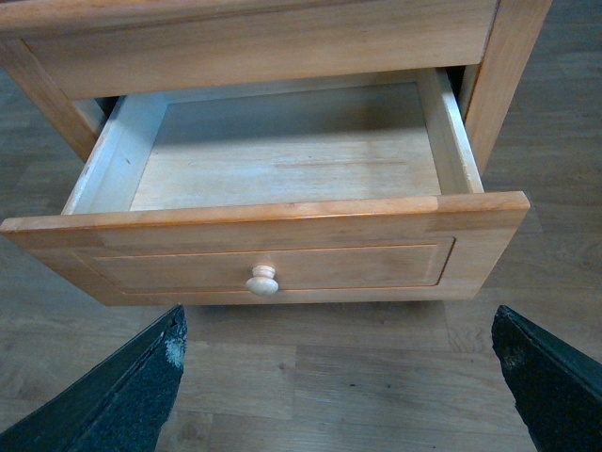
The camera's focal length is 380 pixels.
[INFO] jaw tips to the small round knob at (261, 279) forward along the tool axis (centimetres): 16
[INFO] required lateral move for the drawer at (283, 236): left
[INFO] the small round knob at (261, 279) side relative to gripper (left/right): left
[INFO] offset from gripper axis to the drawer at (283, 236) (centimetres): left 2 / down 7
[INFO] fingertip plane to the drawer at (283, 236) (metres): 0.15
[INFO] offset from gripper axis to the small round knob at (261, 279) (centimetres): left 4 / down 11
